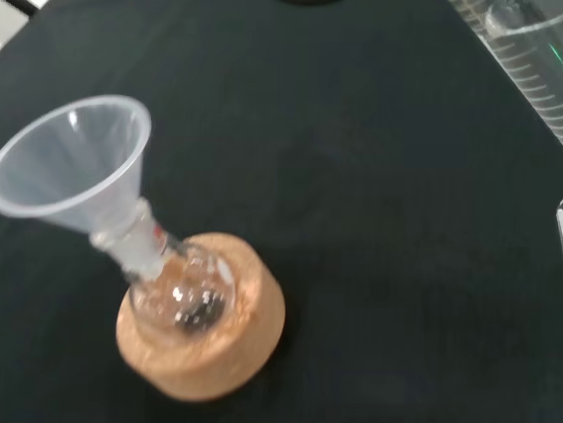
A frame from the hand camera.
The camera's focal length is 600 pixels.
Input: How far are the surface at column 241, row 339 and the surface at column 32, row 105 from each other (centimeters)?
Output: 40.8 cm
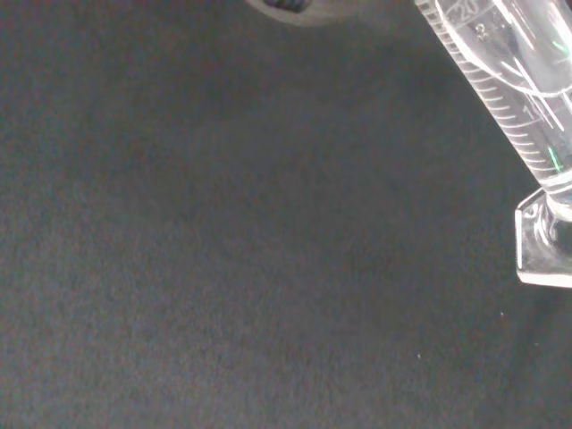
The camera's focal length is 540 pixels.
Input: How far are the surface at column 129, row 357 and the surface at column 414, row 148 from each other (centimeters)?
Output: 16.5 cm
